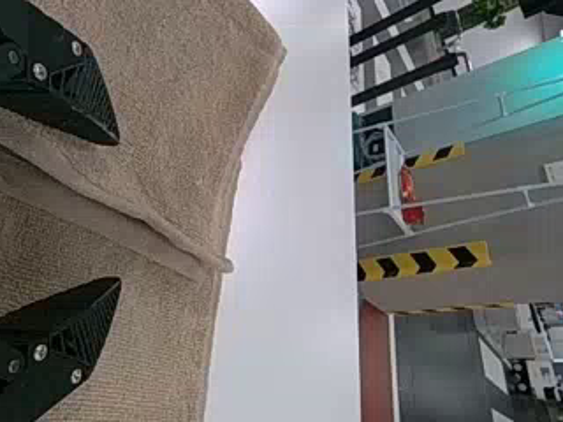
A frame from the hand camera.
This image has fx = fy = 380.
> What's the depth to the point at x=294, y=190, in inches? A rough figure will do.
16 inches
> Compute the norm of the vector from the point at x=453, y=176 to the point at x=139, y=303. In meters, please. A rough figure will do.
2.22 meters
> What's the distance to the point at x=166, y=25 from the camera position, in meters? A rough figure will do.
0.26 meters
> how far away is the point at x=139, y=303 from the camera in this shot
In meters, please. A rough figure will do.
0.21 meters
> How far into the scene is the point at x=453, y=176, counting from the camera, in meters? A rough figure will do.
2.16 meters
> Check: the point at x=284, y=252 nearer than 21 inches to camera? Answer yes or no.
Yes
